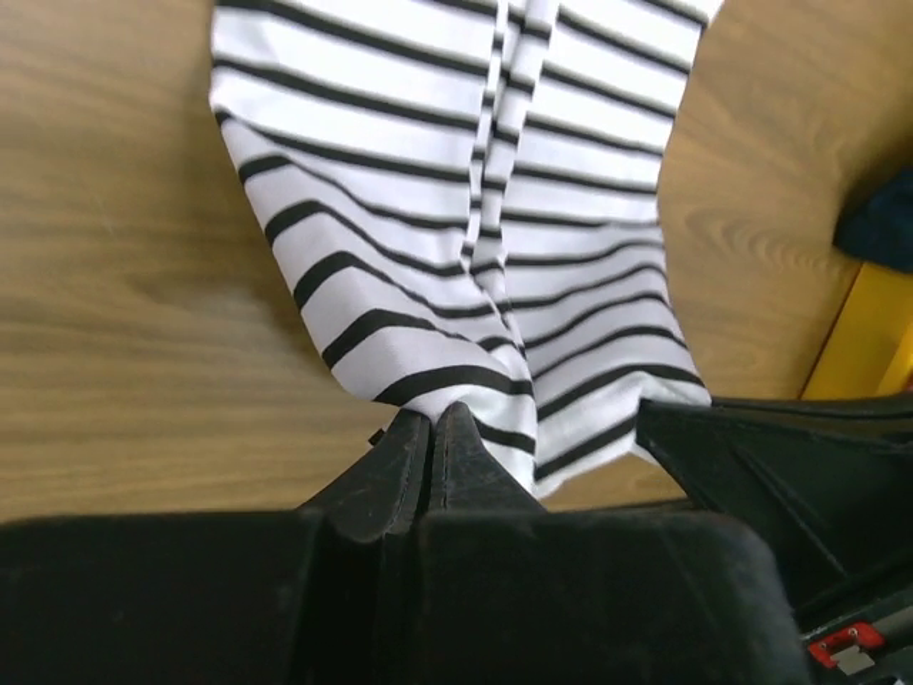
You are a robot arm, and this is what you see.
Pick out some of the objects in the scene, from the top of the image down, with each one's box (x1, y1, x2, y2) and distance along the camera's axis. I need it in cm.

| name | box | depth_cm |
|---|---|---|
| dark blue cloth | [835, 167, 913, 274] | 36.0 |
| yellow plastic bin | [803, 264, 913, 400] | 41.0 |
| red plastic part | [807, 622, 886, 668] | 15.7 |

